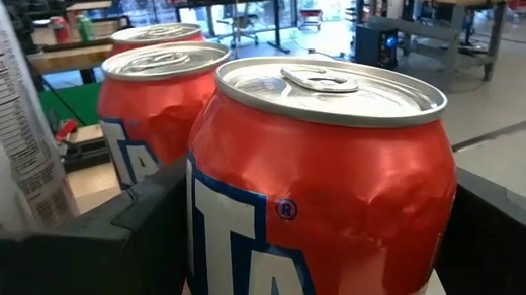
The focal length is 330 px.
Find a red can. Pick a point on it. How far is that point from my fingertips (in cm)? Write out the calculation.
Where the fingertips would meet: pixel (314, 166), depth: about 10.9 cm
Red can: pixel (129, 38), depth: about 19.2 cm
Forward = object depth - fingertip depth = 19.2 - 10.9 = 8.3 cm
Right of the fingertips: about -10.0 cm
Down from the fingertips: about -6.0 cm
Distance = sqrt(forward^2 + right^2 + down^2) = sqrt(8.3^2 + (-10.0)^2 + (-6.0)^2) = 14.3 cm
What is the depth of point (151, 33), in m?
0.201
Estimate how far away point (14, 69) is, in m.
0.164
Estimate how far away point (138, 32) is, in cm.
20.5
